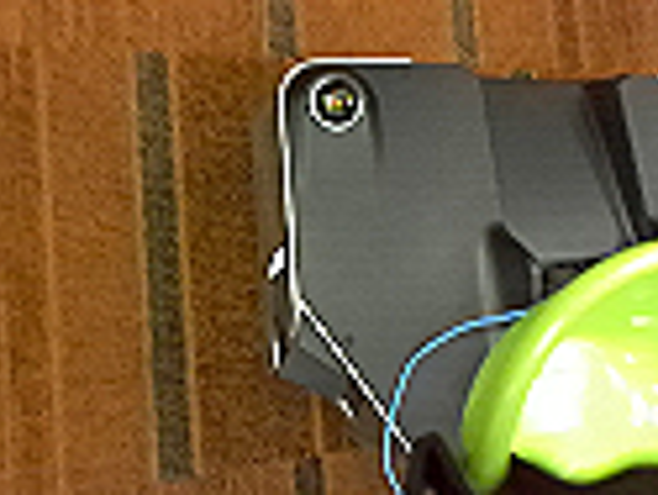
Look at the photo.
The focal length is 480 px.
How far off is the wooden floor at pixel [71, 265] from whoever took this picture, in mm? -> Roughly 701 mm.
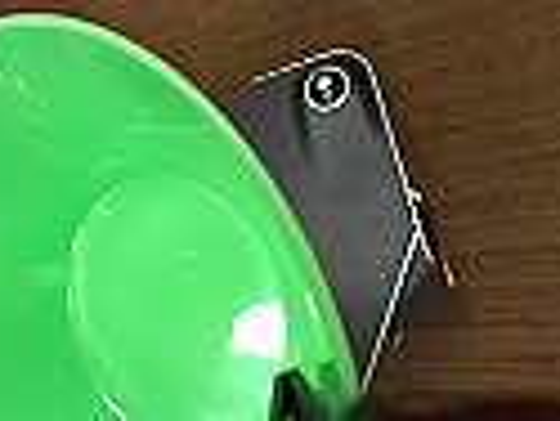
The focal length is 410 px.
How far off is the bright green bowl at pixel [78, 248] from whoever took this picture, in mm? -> Roughly 177 mm.
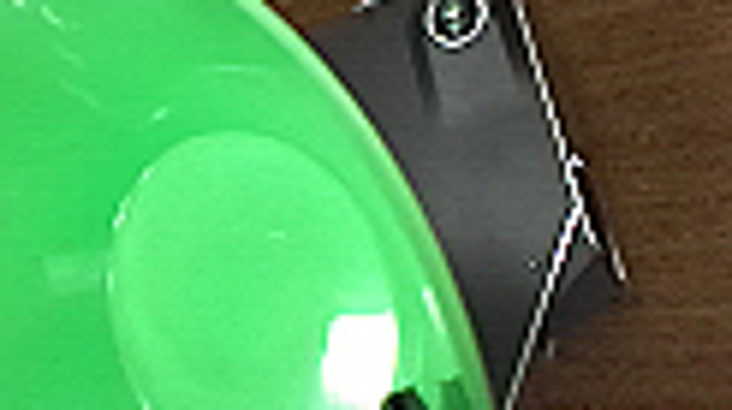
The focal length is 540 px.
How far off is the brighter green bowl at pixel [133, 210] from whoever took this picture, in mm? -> Roughly 182 mm.
